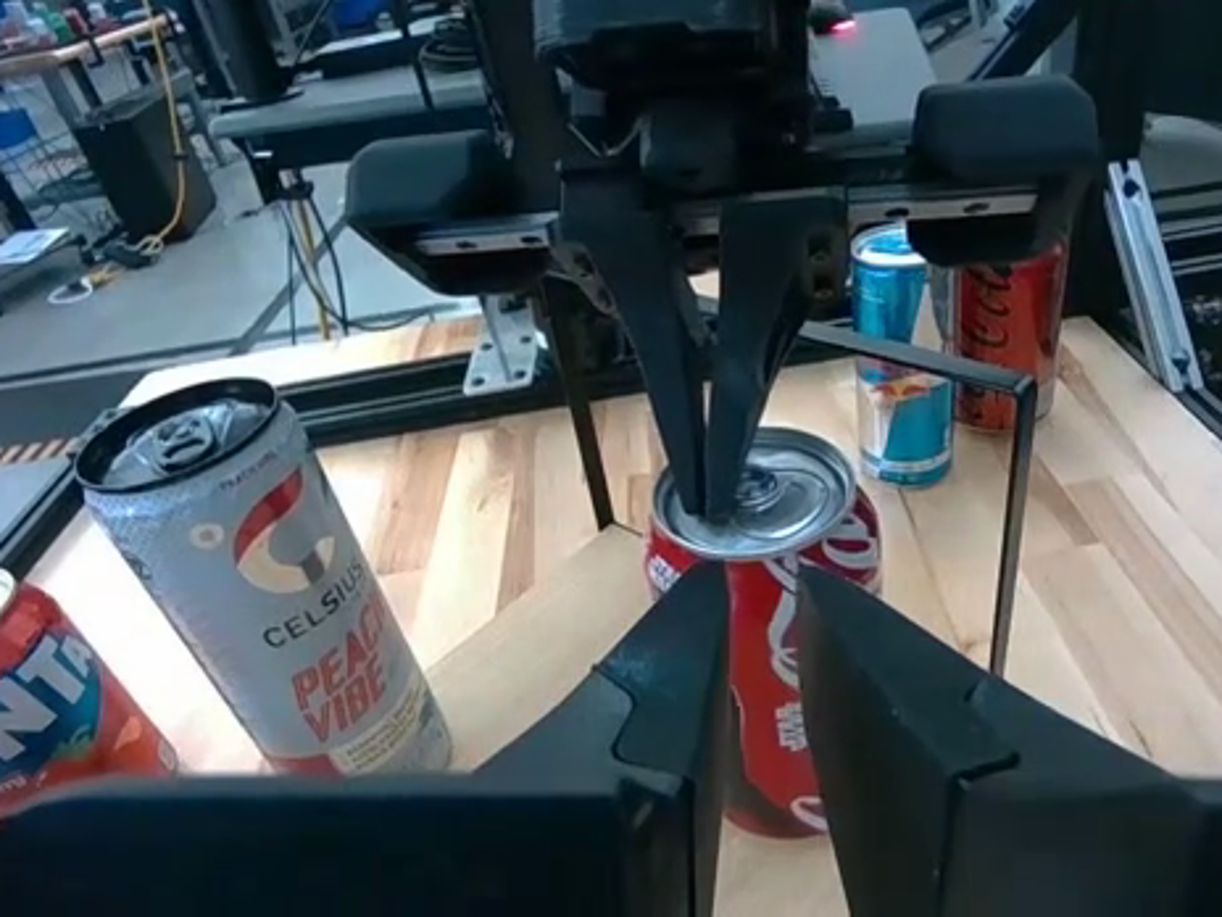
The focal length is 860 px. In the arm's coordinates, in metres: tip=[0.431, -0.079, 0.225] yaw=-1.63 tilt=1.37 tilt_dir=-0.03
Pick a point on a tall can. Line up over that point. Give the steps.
Tall can: pixel (212, 499)
Where the gripper would land: below the picture
Error right in the picture ≈ -0.138 m
Error up in the picture ≈ 0.096 m
Picture right, in the arm's axes = (cos(yaw), sin(yaw)) = (cos(-1.63), sin(-1.63)) = (-0.059, -0.998)
Picture up, in the arm's axes = (-sin(yaw), cos(yaw)) = (0.998, -0.059)
Move = error right × picture right + error up × picture up = -0.138 × (-0.059, -0.998) + 0.096 × (0.998, -0.059) = (0.104, 0.132) m
New position = tip + move = (0.431, -0.079) + (0.104, 0.132) = (0.535, 0.053) m
Distance to move = √(0.104² + 0.132²) = 0.168 m
Lined up before the move (within 0.02 m)? 0.168 ≥ 0.02, so no
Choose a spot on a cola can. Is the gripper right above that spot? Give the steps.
Cola can: pixel (801, 523)
Where the gripper would land: below the picture
Error right in the picture ≈ 0.012 m
Error up in the picture ≈ 0.087 m
Picture right, in the arm's axes = (cos(yaw), sin(yaw)) = (cos(-1.63), sin(-1.63)) = (-0.059, -0.998)
Picture up, in the arm's axes = (-sin(yaw), cos(yaw)) = (0.998, -0.059)
Move = error right × picture right + error up × picture up = 0.012 × (-0.059, -0.998) + 0.087 × (0.998, -0.059) = (0.086, -0.017) m
New position = tip + move = (0.431, -0.079) + (0.086, -0.017) = (0.517, -0.096) m
Distance to move = √(0.086² + (-0.017)²) = 0.088 m
Lined up (within 0.02 m)? 0.088 ≥ 0.02, so no
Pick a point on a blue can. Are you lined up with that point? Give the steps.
Blue can: pixel (902, 288)
Where the gripper would land: below the picture
Error right in the picture ≈ 0.084 m
Error up in the picture ≈ 0.310 m
Picture right, in the arm's axes = (cos(yaw), sin(yaw)) = (cos(-1.63), sin(-1.63)) = (-0.059, -0.998)
Picture up, in the arm's axes = (-sin(yaw), cos(yaw)) = (0.998, -0.059)
Move = error right × picture right + error up × picture up = 0.084 × (-0.059, -0.998) + 0.310 × (0.998, -0.059) = (0.304, -0.102) m
New position = tip + move = (0.431, -0.079) + (0.304, -0.102) = (0.735, -0.181) m
Distance to move = √(0.304² + (-0.102)²) = 0.321 m
Lined up (within 0.02 m)? 0.321 ≥ 0.02, so no
